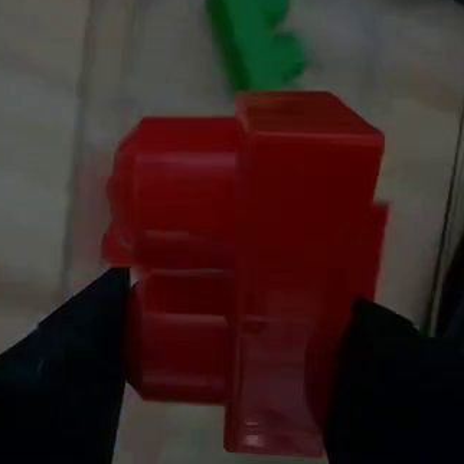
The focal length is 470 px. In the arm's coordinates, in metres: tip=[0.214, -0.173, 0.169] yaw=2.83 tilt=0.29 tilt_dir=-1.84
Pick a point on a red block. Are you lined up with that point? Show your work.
Red block: pixel (260, 250)
Spot straight below the gripper: (215, 286)
Gap right in the image ≈ 0.005 m
Gap up in the image ≈ 0.013 m
Image right, in the arm's axes = (cos(yaw), sin(yaw)) = (cos(2.83), sin(2.83)) = (-0.952, 0.307)
Image up, in the arm's axes = (-sin(yaw), cos(yaw)) = (-0.307, -0.952)
Move = gap right × image right + gap up × image up = 0.005 × (-0.952, 0.307) + 0.013 × (-0.307, -0.952) = (-0.009, -0.011) m
Goal = tip + move = (0.214, -0.173) + (-0.009, -0.011) = (0.205, -0.184) m
Length of the move = √((-0.009)² + (-0.011)²) = 0.014 m
Lined up (within 0.02 m)? 0.014 < 0.02, so yes
